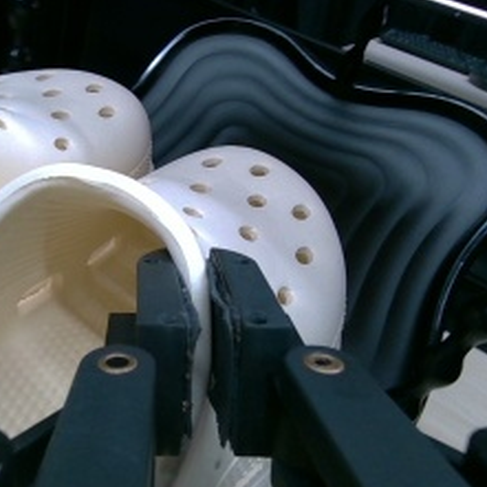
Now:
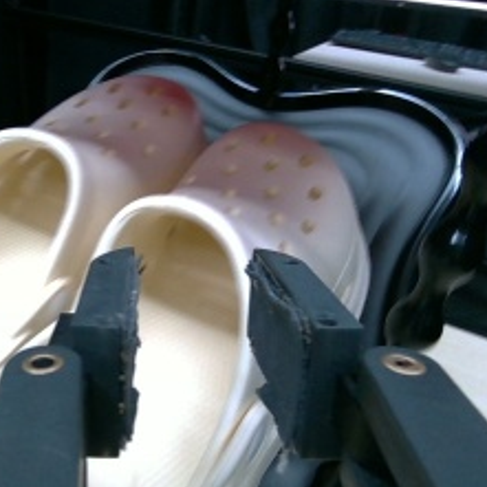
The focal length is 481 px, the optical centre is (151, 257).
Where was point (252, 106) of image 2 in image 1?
[325, 92]
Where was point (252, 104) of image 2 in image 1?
[325, 90]
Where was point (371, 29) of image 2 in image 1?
[420, 34]
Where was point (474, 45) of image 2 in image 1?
out of view
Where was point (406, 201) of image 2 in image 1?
[458, 210]
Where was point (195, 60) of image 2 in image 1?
[276, 36]
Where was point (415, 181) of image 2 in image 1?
[470, 193]
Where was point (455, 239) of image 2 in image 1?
out of view
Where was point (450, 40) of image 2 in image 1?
out of view
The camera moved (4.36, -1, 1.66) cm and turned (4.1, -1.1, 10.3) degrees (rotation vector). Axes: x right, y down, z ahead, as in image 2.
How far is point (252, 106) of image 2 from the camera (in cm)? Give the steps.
In image 1: (325, 92)
Lens distortion: small
With the camera's turn undone = (325, 92) rotated by (-4.1, 1.1, -10.3) degrees = (302, 100)
Shift in x = 302 − 252 = 50 px
Pixels from centre = 302 − 151 = 151 px
Depth = (focal length × move right − pixels from centre × move ahead) ÷ shift = (481 × 4.36 − 151 × 1.66) ÷ 50 = (2097.16 − 250.66) ÷ 50 = 1846.5 ÷ 50 = 36.9 cm
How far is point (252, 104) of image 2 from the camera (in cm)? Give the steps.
In image 1: (325, 90)
Lens distortion: small
With the camera's turn undone = (325, 90) rotated by (-4.1, 1.1, -10.3) degrees = (302, 98)
Shift in x = 302 − 252 = 50 px
Pixels from centre = 302 − 151 = 151 px
Depth = (focal length × move right − pixels from centre × move ahead) ÷ shift = (481 × 4.36 − 151 × 1.66) ÷ 50 = (2097.16 − 250.66) ÷ 50 = 1846.5 ÷ 50 = 36.9 cm
